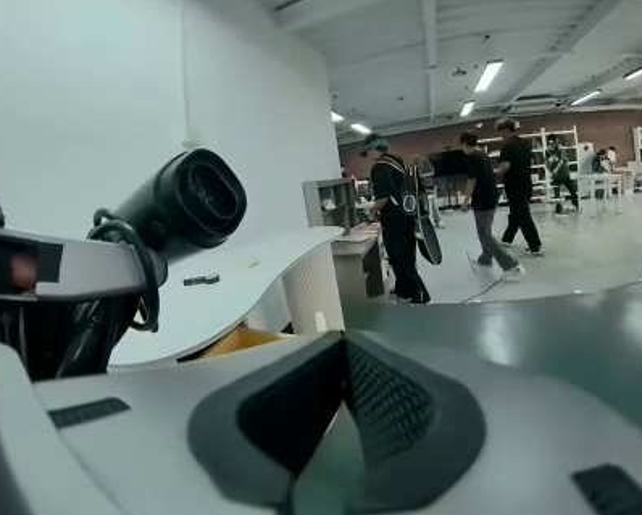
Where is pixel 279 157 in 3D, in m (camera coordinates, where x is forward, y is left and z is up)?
(1.642, 0.306, 0.708)

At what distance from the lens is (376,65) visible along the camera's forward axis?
2559mm

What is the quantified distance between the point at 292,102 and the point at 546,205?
556.0 cm

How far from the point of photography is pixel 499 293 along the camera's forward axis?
2.06m

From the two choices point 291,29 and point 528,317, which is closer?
point 528,317

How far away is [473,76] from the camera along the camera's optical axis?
2.75 meters

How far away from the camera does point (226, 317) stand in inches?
20.91

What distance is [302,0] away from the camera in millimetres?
1314

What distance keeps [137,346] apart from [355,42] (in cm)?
311.6

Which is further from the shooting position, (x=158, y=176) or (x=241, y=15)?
(x=241, y=15)

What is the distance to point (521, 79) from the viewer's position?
106.88 inches

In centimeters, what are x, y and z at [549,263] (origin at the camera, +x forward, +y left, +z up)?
(219.3, -264.3, -19.3)

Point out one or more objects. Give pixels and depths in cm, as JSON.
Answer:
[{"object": "dryer", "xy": [181, 204], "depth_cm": 13.2}, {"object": "drawer", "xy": [236, 341], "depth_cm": 71.5}]

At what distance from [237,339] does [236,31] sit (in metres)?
1.74

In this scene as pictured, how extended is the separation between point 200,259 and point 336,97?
3.70 m

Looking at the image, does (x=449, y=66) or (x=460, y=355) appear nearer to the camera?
(x=460, y=355)

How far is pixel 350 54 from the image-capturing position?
89.72 inches

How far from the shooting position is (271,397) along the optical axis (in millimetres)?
74
